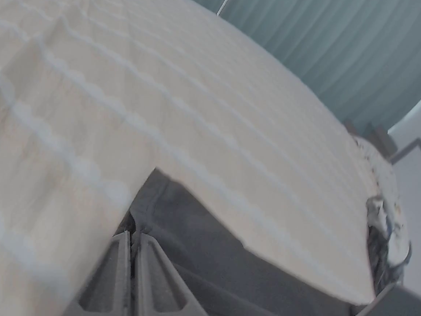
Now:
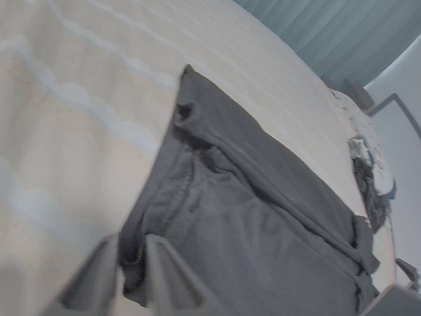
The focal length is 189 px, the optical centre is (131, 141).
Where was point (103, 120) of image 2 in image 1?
[16, 253]
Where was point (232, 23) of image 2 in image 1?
[246, 73]
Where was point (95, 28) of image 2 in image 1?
[50, 110]
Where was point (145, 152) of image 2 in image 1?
[55, 297]
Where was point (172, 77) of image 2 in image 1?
[128, 184]
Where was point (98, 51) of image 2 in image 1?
[39, 150]
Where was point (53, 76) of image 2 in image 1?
out of view
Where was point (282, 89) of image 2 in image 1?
[296, 161]
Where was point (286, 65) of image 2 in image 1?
[306, 119]
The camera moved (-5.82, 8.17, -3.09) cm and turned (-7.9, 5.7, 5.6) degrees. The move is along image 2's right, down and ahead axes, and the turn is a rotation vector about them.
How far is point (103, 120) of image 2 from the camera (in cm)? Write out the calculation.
Match in image 1: (16, 253)
Lens distortion: too large to triangulate
Depth by eye ≈ 13.3 cm
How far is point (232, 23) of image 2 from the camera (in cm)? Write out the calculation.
Match in image 1: (246, 73)
Lens distortion: too large to triangulate
Depth by eye ≈ 45.3 cm
